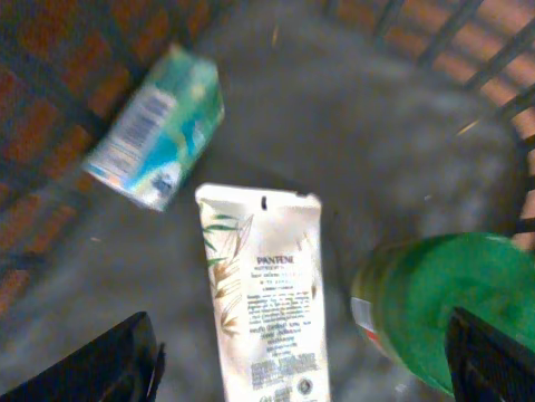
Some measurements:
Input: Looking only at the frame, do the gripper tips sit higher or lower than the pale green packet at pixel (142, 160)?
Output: Lower.
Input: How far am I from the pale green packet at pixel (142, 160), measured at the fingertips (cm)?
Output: ~11.4 cm.
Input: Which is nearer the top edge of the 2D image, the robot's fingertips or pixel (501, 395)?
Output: The robot's fingertips.
